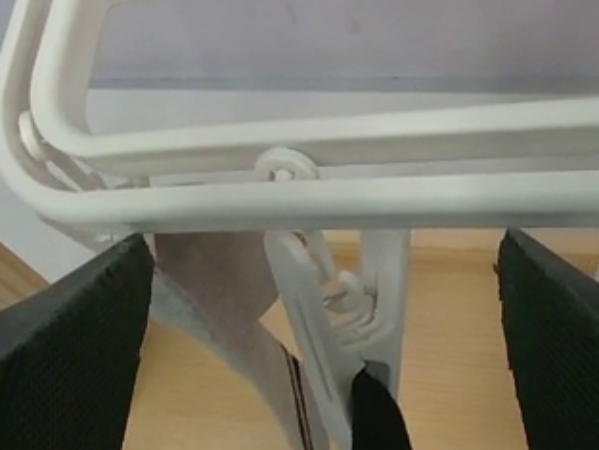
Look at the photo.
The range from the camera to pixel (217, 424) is 54.5 centimetres.
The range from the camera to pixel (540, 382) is 12.2 centimetres.
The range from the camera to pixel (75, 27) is 16.1 centimetres.
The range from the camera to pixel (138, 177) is 15.3 centimetres.
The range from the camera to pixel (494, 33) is 59.7 centimetres.
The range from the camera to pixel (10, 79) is 15.9 centimetres.
